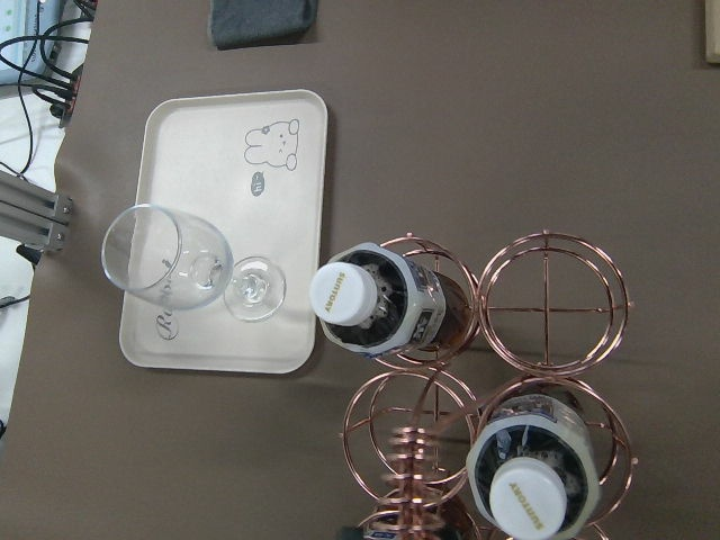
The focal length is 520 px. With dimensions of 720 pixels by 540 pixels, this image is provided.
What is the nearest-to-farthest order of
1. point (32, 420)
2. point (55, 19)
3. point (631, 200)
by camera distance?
1. point (631, 200)
2. point (32, 420)
3. point (55, 19)

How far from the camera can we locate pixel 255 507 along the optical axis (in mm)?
514

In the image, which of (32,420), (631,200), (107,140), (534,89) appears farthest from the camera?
(107,140)

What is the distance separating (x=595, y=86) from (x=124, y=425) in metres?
0.599

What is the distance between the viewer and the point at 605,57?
0.521 metres

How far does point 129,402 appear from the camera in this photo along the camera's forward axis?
56.2cm

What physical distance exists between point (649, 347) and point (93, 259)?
1.922ft

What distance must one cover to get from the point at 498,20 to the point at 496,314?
1.021 feet

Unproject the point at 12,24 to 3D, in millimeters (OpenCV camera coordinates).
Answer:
(-536, -384, 800)

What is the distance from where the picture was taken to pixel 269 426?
52.6 centimetres

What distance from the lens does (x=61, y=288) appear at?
0.603 meters

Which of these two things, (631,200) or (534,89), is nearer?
(631,200)

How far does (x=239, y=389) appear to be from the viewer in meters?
0.540

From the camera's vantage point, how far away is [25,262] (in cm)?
74.9

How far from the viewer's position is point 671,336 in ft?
1.522

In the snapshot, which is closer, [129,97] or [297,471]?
[297,471]

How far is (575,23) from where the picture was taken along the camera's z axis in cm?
53.5

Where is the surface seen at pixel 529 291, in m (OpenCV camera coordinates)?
(0.160, 0.018, 0.497)

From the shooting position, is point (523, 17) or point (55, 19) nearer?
point (523, 17)

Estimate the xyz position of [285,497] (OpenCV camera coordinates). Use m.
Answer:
(-0.074, 0.219, 0.510)

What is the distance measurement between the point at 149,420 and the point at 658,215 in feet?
1.793

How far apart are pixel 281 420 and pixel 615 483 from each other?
0.311 meters

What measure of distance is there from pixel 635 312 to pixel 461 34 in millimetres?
334
